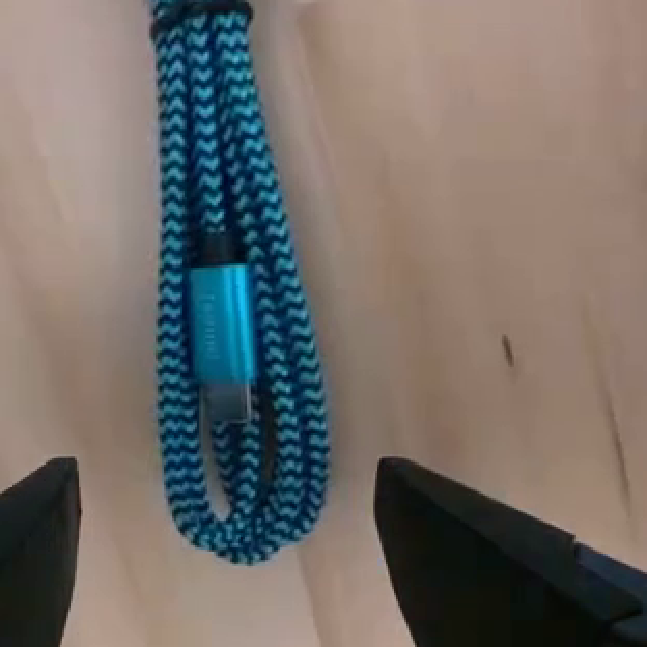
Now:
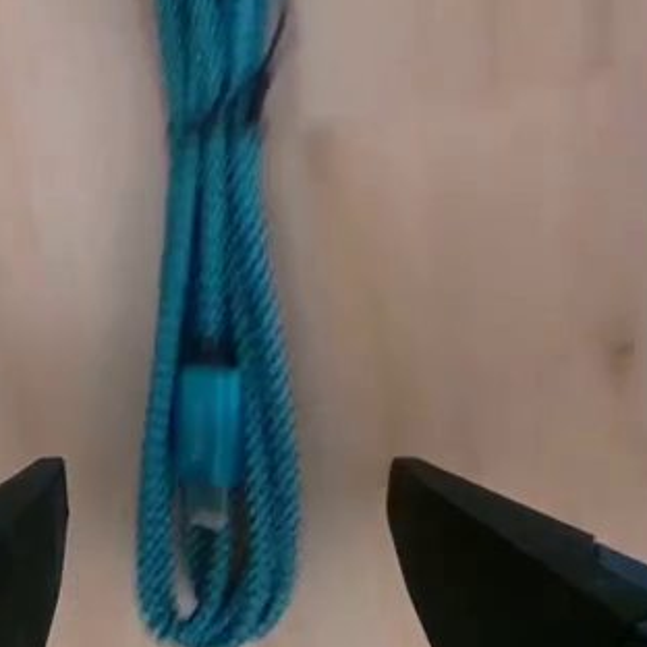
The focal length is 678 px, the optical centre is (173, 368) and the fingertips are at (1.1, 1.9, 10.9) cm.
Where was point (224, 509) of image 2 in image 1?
[248, 405]
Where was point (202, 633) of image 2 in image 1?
[238, 537]
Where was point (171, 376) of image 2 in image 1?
[179, 280]
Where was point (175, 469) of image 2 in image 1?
[194, 375]
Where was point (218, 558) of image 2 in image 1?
[250, 458]
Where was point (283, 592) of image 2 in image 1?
[315, 494]
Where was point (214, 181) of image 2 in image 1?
[200, 74]
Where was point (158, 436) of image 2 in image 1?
[172, 347]
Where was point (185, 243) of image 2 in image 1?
[179, 142]
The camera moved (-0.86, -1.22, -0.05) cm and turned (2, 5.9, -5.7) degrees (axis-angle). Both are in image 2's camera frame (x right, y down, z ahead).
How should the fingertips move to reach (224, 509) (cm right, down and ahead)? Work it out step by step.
Match in image 1: (248, 405)
Lens distortion: small
With the camera's turn undone = (248, 405) rotated by (-2, -5.9, 5.7) degrees = (173, 432)
Shift in y = 432 - 509 = -77 px
Pixels from centre = 432 - 368 = 64 px
Depth = (focal length * move down - pixels from centre * move ahead) / shift = (678 * (-1.22) - 64 * (-0.05)) / (-77) = (-827.16 - (-3.2)) / (-77) = -823.96 / (-77) = 10.7 cm
Right of the camera = (x - centre x) * depth / focal length = (224 - 173) * 10.7 / 678 = 0.8 cm
Down from the camera = (y - centre y) * depth / focal length = (509 - 368) * 10.7 / 678 = 2.2 cm
Offset = (right, down, depth) - fingertips = (0.8, 2.2, 10.7) - (1.1, 1.9, 10.9) = (-0.3, 0.3, -0.2) cm
Between the fingers? yes
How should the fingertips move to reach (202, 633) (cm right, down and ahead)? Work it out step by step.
Match in image 1: (238, 537)
Lens distortion: small
With the camera's turn undone = (238, 537) rotated by (-2, -5.9, 5.7) degrees = (150, 564)
Shift in y = 564 - 633 = -69 px
Pixels from centre = 564 - 368 = 196 px
Depth = (focal length * move down - pixels from centre * move ahead) / shift = (678 * (-1.22) - 196 * (-0.05)) / (-69) = (-827.16 - (-9.8)) / (-69) = -817.36 / (-69) = 11.8 cm
Right of the camera = (x - centre x) * depth / focal length = (202 - 173) * 11.8 / 678 = 0.5 cm
Down from the camera = (y - centre y) * depth / focal length = (633 - 368) * 11.8 / 678 = 4.6 cm
Offset = (right, down, depth) - fingertips = (0.5, 4.6, 11.8) - (1.1, 1.9, 10.9) = (-0.6, 2.7, 0.9) cm
Between the fingers? no
